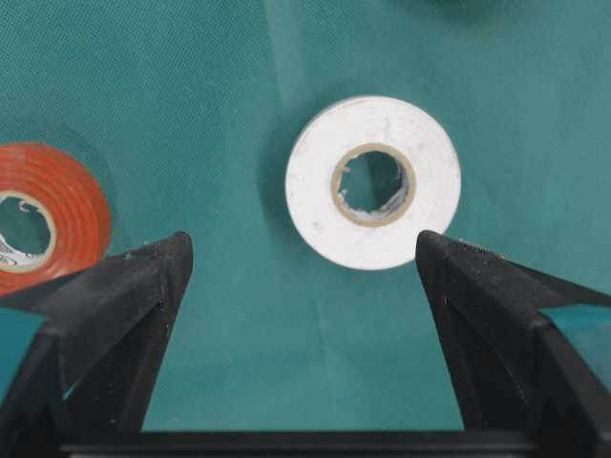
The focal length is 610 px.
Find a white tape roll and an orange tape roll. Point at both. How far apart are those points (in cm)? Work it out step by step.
White tape roll: at (357, 239), depth: about 26.8 cm
Orange tape roll: at (39, 176), depth: about 26.0 cm
Difference in the image plane: about 14.0 cm
Depth difference = 26.8 - 26.0 = 0.8 cm
Straight-line distance = sqrt(difference in the image plane^2 + depth difference^2) = sqrt(14.0^2 + 0.8^2) = 14.0 cm
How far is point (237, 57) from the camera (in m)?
0.267
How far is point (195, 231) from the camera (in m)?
0.285
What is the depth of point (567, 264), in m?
0.292
